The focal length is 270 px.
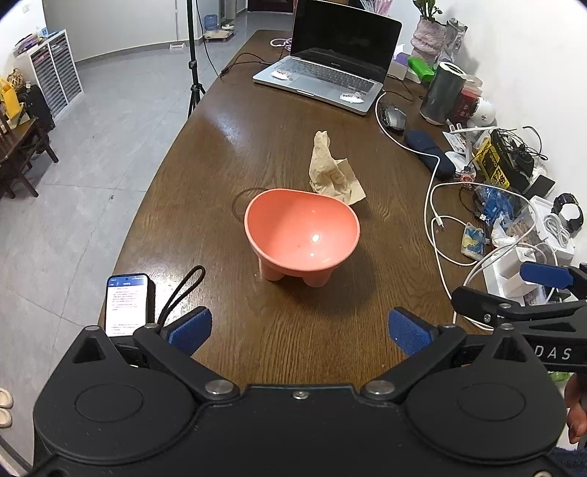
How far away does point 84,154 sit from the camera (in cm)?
140.0

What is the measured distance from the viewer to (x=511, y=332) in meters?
0.073

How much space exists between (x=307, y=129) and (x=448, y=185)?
32.2 centimetres

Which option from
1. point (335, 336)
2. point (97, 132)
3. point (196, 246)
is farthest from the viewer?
point (97, 132)

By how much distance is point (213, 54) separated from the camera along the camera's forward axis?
7.239 ft

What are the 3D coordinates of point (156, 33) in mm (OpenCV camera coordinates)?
(-1652, -2396, 2137)

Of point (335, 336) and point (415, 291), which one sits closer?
point (335, 336)

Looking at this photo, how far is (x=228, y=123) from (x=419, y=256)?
18.03 inches

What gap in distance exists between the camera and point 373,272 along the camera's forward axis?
15.35 inches

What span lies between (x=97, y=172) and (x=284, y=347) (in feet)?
5.585

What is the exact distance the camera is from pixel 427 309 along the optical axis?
36.7 cm

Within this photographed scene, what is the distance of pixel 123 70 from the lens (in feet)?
6.769

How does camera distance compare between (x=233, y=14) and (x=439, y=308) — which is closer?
(x=439, y=308)

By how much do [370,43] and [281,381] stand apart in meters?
0.821

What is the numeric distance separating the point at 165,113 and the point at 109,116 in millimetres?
557

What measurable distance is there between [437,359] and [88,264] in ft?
4.789

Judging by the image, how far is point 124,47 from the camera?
2.205 meters

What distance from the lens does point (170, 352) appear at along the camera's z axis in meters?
0.074

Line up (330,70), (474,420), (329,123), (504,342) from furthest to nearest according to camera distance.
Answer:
(330,70) > (329,123) > (504,342) > (474,420)

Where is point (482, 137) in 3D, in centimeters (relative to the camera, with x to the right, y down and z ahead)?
(48.2, -27.8, 56.8)

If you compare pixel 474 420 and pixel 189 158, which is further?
pixel 189 158

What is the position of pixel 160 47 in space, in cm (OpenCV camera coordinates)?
(-164.6, -229.5, 230.0)

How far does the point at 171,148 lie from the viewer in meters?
0.480
